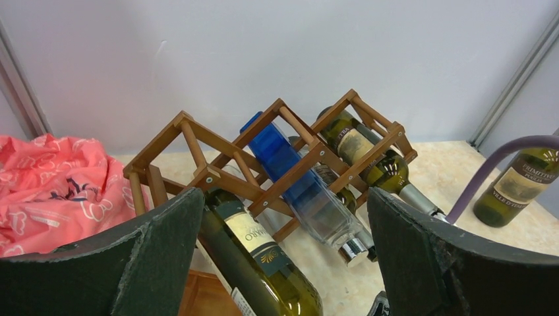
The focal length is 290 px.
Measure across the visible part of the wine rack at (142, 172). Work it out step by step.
Physical size ≈ 47.2 cm
Edges: (131, 189), (416, 152)
Size in pixels = sqrt((416 - 131)^2 + (189 - 152)^2) = 287 px
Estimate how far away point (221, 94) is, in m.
0.643
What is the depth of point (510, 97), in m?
0.835
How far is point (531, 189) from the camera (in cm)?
55.0
